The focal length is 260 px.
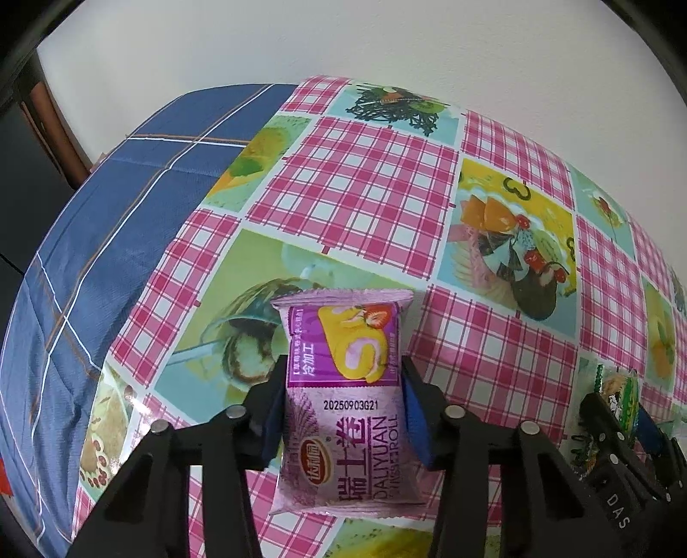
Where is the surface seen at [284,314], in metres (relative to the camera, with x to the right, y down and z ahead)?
(-0.023, 0.008, 0.106)

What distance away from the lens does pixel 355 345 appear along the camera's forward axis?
0.310ft

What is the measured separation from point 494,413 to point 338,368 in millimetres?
93

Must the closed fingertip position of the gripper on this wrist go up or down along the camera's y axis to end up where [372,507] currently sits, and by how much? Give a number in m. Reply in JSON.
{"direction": "down", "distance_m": 0.041}

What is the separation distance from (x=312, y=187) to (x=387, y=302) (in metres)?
0.10

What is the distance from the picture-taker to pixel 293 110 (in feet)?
0.66

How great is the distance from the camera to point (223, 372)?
12.3 centimetres

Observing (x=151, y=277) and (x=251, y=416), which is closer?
(x=251, y=416)

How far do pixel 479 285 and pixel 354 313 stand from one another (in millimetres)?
85

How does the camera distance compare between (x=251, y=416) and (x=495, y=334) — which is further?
(x=495, y=334)

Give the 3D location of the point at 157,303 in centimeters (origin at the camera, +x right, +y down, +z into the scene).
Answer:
(-11.8, 0.5, 13.9)

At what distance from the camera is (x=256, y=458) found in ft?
0.21

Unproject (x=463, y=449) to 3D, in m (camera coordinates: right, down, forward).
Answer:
(0.034, 0.043, 0.059)

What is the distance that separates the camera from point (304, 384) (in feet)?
0.29

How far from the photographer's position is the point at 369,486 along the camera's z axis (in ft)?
0.24

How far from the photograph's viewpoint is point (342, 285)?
142 millimetres

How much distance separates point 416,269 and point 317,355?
0.08 m

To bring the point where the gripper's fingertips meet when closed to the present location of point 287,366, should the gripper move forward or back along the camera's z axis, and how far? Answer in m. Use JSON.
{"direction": "back", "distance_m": 0.029}

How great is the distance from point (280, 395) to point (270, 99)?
12.62 inches

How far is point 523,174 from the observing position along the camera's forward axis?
169 mm

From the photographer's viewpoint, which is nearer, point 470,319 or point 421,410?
point 421,410

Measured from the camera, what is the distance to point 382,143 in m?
0.18

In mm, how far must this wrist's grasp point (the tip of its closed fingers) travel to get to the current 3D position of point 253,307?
56

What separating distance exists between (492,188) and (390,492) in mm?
201

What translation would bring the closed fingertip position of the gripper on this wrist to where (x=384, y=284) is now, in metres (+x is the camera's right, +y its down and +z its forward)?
(0.023, -0.040, 0.011)
